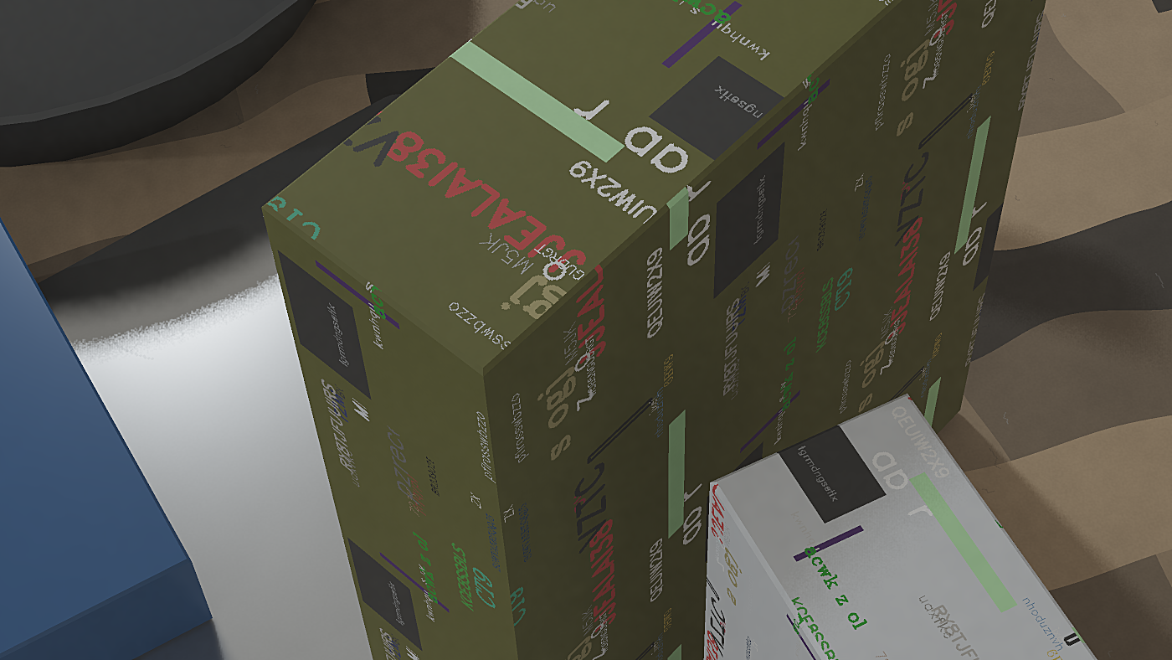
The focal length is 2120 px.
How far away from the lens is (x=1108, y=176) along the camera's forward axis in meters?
0.624

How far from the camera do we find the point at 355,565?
46.6 centimetres

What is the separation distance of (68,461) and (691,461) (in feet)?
0.601

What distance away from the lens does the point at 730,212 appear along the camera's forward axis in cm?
38.3

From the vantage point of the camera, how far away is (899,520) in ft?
1.171

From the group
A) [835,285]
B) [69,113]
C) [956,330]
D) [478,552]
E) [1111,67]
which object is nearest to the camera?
[478,552]

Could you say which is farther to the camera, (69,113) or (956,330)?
(69,113)

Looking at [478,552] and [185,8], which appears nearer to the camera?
[478,552]

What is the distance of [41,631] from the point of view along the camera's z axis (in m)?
0.512

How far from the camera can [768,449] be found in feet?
1.550

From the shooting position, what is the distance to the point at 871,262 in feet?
1.496

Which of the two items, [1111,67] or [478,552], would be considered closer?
[478,552]

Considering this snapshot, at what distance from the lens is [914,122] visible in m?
0.429

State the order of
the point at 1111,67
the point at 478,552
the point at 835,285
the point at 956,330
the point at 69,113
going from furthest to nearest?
the point at 1111,67 → the point at 69,113 → the point at 956,330 → the point at 835,285 → the point at 478,552

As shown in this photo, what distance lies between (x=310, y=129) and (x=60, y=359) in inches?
4.83

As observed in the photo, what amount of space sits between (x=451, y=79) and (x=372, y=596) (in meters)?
0.141

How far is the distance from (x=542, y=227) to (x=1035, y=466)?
9.82 inches

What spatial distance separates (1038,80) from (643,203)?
31.6 cm

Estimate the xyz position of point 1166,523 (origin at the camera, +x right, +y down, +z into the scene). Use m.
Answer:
(0.152, 0.051, 0.556)

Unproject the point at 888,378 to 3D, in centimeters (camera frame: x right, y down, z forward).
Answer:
(7.3, 1.2, 51.1)

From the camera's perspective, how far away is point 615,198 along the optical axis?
1.192 feet

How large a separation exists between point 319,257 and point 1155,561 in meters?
0.279

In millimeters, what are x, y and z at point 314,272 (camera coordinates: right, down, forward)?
(-47, -10, 368)
